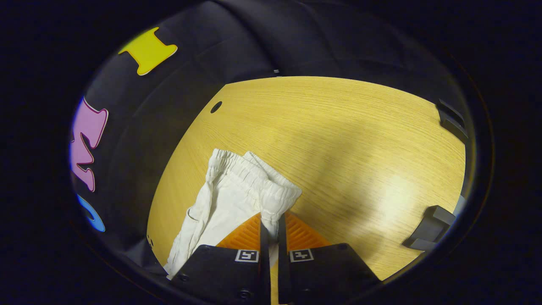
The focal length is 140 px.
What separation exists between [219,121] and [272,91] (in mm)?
170

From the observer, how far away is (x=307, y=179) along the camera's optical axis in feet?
0.510

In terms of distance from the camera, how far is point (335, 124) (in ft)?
0.549

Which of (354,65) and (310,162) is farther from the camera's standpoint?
(354,65)

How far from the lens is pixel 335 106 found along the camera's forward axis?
180 mm

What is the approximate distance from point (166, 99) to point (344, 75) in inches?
29.01

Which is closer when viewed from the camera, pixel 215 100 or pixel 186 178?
pixel 186 178

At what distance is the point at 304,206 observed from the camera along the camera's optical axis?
5.61 inches

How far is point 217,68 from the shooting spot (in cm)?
42.9

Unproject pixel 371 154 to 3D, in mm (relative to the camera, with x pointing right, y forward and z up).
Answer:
(116, 127, 2)

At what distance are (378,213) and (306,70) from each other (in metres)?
0.633

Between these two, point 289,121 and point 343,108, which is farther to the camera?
point 289,121

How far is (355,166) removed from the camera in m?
0.133

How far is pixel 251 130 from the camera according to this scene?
249mm

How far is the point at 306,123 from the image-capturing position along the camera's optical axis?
0.192m

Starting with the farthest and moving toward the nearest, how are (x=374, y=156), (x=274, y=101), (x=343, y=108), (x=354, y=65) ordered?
(x=354, y=65) → (x=274, y=101) → (x=343, y=108) → (x=374, y=156)

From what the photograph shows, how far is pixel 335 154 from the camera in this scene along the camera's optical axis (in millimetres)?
151

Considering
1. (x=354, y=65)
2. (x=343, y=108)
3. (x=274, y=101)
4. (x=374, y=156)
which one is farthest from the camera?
(x=354, y=65)

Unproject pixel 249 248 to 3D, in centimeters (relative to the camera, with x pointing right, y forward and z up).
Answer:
(-1.6, 7.3, -7.3)

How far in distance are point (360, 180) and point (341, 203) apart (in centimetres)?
3.7

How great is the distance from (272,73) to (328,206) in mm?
649

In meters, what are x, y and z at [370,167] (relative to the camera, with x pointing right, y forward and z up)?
(0.110, 0.123, -0.014)
